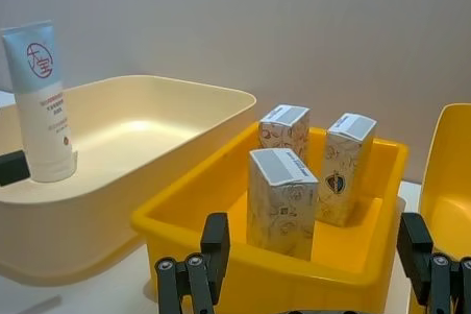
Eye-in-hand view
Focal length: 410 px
the pale blue squeeze tube at <29, 44> span (inches)	6.8
the pale blue squeeze tube at <29, 44> span across (inches)	1.9
depth of the small yellow bin at <469, 190> (inches)	18.3
